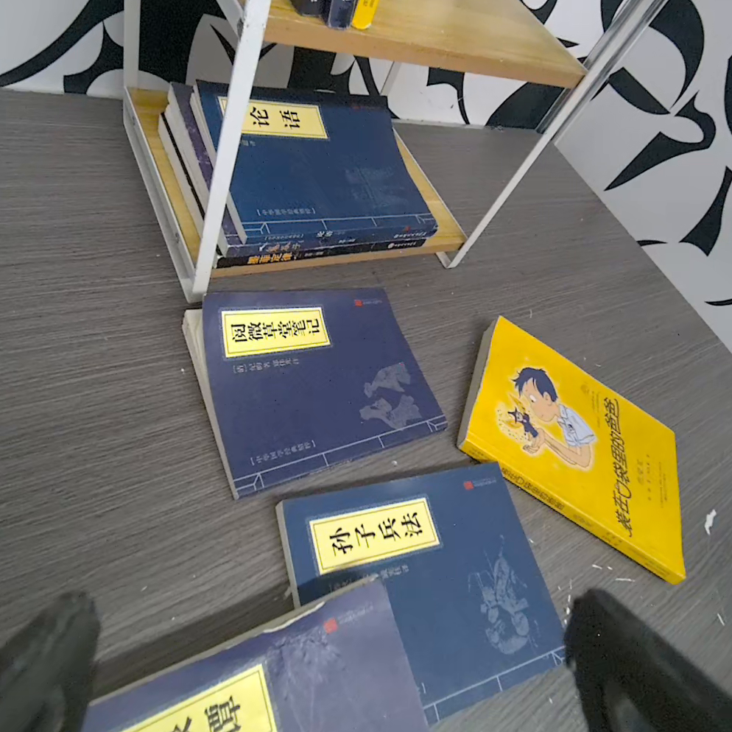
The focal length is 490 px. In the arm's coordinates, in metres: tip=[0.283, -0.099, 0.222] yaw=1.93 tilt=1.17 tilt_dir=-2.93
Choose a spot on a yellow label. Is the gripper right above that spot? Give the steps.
Yellow label: at (211, 729)
Where the gripper would land: (191, 714)
Gap right in the picture ~ 0.011 m
Gap up in the picture ~ -0.005 m
Picture right, in the arm's axes = (cos(yaw), sin(yaw)) = (cos(1.93), sin(1.93)) = (-0.352, 0.936)
Picture up, in the arm's axes = (-sin(yaw), cos(yaw)) = (-0.936, -0.352)
Move = gap right * picture right + gap up * picture up = 0.011 * (-0.352, 0.936) + (-0.005) * (-0.936, -0.352) = (0.001, 0.012) m
New position = tip + move = (0.283, -0.099) + (0.001, 0.012) = (0.284, -0.087) m
Length of the move = sqrt(0.001**2 + 0.012**2) = 0.012 m
Lined up (within 0.02 m)? 0.012 < 0.02, so yes
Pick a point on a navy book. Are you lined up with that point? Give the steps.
Navy book: at (314, 388)
Where the gripper would land: (191, 714)
Gap right in the picture ~ 0.061 m
Gap up in the picture ~ 0.191 m
Picture right, in the arm's axes = (cos(yaw), sin(yaw)) = (cos(1.93), sin(1.93)) = (-0.352, 0.936)
Picture up, in the arm's axes = (-sin(yaw), cos(yaw)) = (-0.936, -0.352)
Move = gap right * picture right + gap up * picture up = 0.061 * (-0.352, 0.936) + 0.191 * (-0.936, -0.352) = (-0.200, -0.010) m
New position = tip + move = (0.283, -0.099) + (-0.200, -0.010) = (0.083, -0.109) m
Length of the move = sqrt((-0.200)**2 + (-0.010)**2) = 0.200 m
Lined up (within 0.02 m)? 0.200 >= 0.02, so no
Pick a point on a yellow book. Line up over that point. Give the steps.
Yellow book: at (574, 443)
Where the gripper would land: (191, 714)
Gap right in the picture ~ 0.306 m
Gap up in the picture ~ 0.192 m
Picture right, in the arm's axes = (cos(yaw), sin(yaw)) = (cos(1.93), sin(1.93)) = (-0.352, 0.936)
Picture up, in the arm's axes = (-sin(yaw), cos(yaw)) = (-0.936, -0.352)
Move = gap right * picture right + gap up * picture up = 0.306 * (-0.352, 0.936) + 0.192 * (-0.936, -0.352) = (-0.287, 0.219) m
New position = tip + move = (0.283, -0.099) + (-0.287, 0.219) = (-0.004, 0.120) m
Length of the move = sqrt((-0.287)**2 + 0.219**2) = 0.361 m
Lined up already (within 0.02 m)? 0.361 >= 0.02, so no
